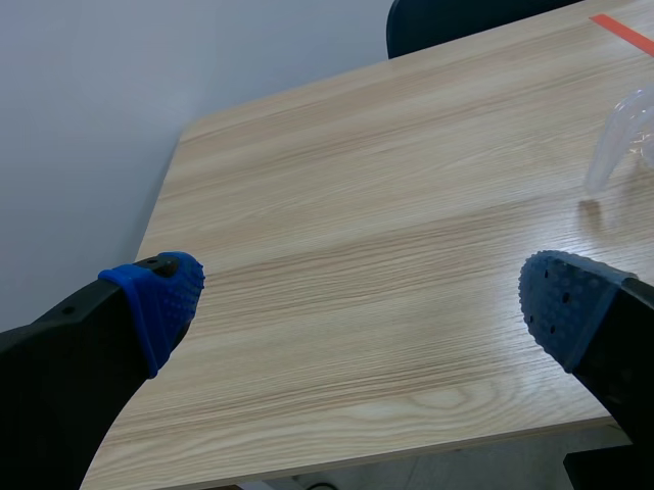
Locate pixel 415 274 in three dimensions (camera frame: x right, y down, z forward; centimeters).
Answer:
(7.5, 1.9, 35.8)

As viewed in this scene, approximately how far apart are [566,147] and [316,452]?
0.380 metres

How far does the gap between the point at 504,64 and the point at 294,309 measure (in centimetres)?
45.5

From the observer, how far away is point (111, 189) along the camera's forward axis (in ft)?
1.997

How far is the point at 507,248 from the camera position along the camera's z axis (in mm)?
349

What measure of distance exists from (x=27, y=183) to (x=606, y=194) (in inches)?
26.01

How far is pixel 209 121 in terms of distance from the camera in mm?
683

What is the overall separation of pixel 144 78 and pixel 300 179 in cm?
33.3

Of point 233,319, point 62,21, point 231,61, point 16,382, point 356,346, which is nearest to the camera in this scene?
point 16,382

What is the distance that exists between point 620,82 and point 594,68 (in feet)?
0.142

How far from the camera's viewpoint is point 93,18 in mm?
544

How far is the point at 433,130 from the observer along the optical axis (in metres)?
0.495

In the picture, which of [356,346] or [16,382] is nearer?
[16,382]

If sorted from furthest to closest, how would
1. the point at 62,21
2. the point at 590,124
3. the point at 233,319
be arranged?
the point at 62,21 → the point at 590,124 → the point at 233,319

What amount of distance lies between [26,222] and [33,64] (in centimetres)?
19.9

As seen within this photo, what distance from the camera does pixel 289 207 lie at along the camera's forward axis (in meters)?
0.468

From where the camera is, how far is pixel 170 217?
52.1 cm

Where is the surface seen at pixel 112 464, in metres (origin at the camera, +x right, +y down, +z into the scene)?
(-0.172, 0.168, 0.314)

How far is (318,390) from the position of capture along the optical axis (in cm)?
30.9

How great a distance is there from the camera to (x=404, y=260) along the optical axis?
0.371m

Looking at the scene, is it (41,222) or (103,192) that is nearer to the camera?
(41,222)

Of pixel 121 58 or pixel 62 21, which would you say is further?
pixel 121 58

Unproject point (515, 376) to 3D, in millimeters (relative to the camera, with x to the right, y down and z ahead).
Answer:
(128, 86, 277)
